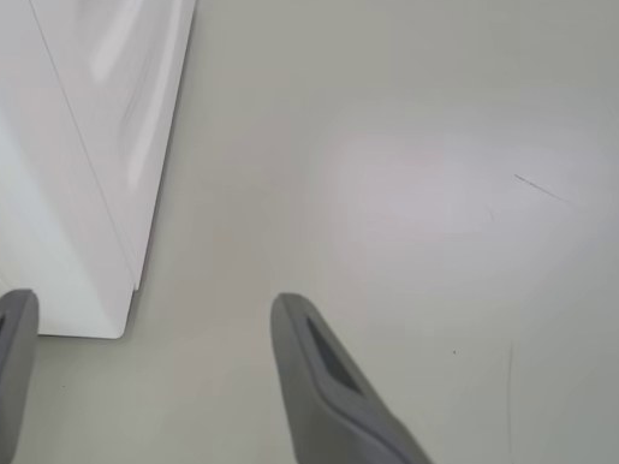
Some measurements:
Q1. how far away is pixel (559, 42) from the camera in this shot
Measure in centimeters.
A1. 57.8 centimeters

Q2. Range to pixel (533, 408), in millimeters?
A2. 384 millimeters

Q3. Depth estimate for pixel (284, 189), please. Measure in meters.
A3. 0.480 meters

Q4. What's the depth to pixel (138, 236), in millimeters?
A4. 403 millimeters

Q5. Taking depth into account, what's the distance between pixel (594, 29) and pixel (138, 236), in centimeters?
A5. 43.3 centimeters

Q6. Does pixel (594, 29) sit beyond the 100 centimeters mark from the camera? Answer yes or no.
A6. no

